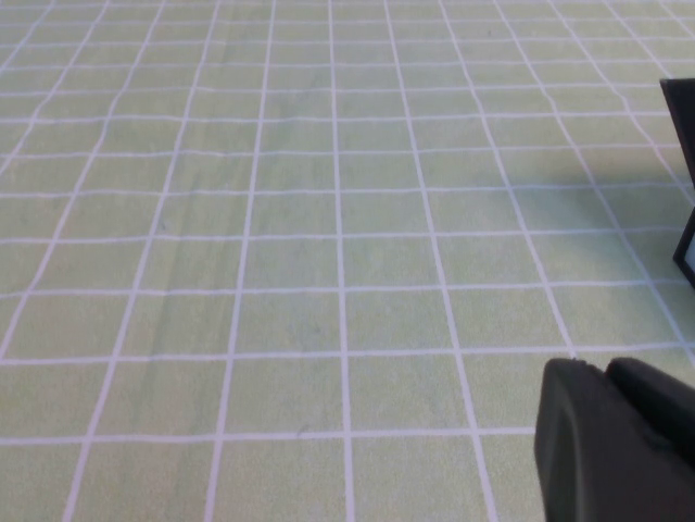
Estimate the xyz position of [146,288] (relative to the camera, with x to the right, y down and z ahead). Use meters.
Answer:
(-0.094, 0.009, 0.313)

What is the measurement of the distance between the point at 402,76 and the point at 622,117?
0.15m

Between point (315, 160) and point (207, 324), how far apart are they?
0.470 ft

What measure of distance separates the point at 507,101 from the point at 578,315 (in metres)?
0.20

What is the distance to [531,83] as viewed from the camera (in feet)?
1.55

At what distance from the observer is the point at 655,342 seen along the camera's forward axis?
0.29 m

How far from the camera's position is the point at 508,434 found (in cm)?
25.5

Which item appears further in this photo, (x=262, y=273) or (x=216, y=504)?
(x=262, y=273)

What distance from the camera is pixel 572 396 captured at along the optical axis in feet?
0.32

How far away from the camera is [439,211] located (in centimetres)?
36.0

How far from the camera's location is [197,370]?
0.28 metres

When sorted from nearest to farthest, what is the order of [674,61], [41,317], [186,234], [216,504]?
[216,504] → [41,317] → [186,234] → [674,61]

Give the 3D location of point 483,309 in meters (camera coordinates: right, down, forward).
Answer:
(0.065, 0.018, 0.305)

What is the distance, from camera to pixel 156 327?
29.5 cm

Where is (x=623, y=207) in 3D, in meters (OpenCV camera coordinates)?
(0.154, -0.034, 0.363)

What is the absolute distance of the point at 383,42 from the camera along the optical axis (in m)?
0.52

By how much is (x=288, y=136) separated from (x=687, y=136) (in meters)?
0.23

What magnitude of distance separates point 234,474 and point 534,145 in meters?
0.28

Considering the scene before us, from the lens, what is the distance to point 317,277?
32.0 centimetres

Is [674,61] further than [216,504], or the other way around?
[674,61]

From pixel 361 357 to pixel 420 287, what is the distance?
5.3cm

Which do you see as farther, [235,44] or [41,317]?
[235,44]

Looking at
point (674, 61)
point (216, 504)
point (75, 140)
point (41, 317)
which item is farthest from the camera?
point (674, 61)
